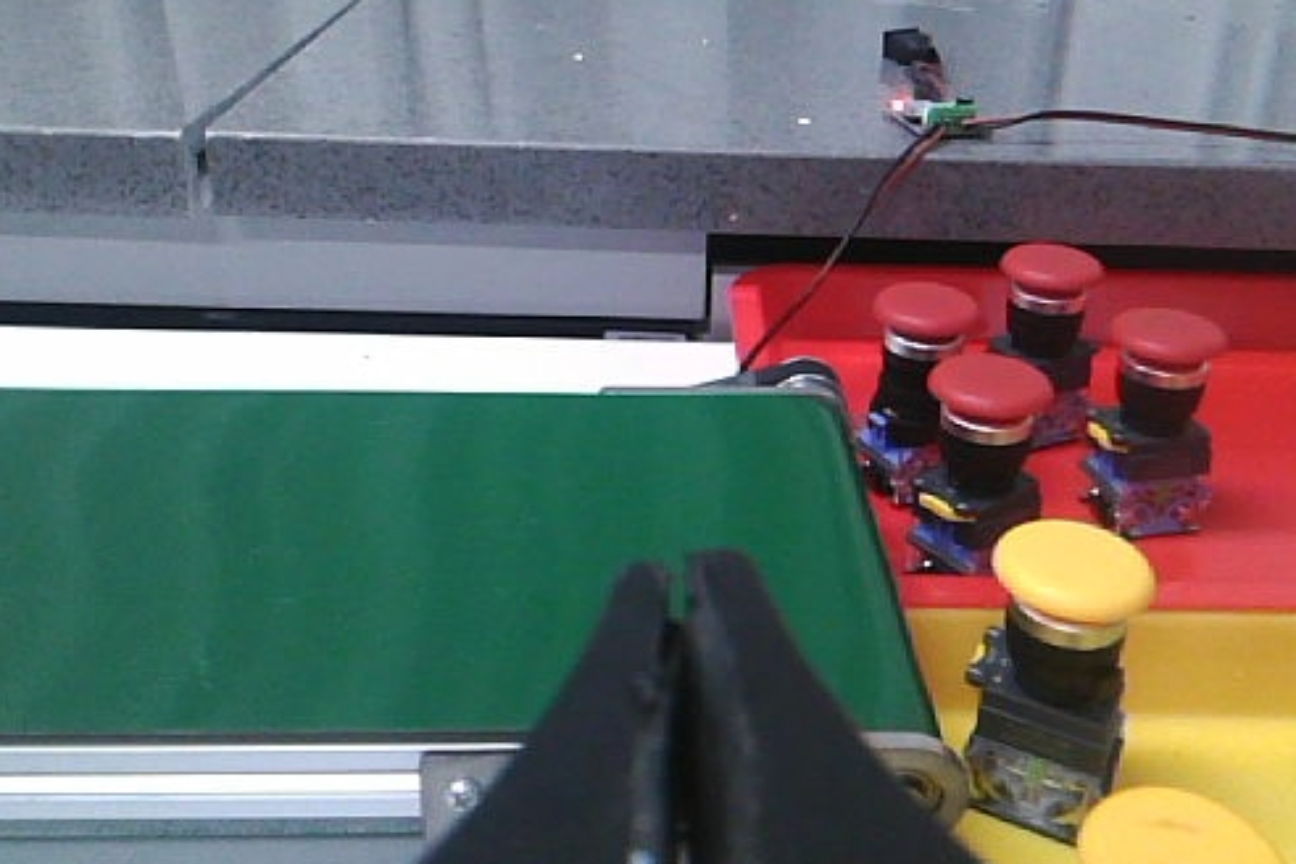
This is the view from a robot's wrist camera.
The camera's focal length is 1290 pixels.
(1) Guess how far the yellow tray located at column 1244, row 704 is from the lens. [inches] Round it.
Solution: 15 inches
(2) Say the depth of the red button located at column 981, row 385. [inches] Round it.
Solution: 16 inches
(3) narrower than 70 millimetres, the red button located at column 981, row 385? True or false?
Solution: true
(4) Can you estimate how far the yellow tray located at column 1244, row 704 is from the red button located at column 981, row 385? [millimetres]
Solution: 118 millimetres
